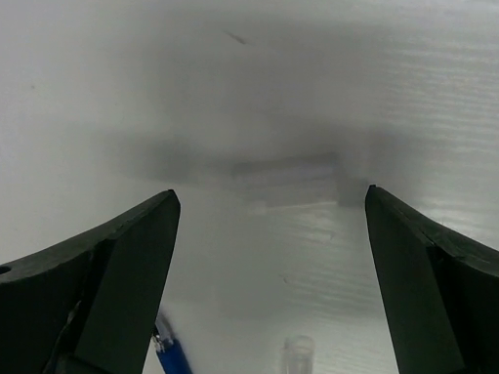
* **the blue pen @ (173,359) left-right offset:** 5 cm to the left.
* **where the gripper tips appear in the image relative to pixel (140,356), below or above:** Above.
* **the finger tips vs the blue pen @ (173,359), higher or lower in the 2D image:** Higher.
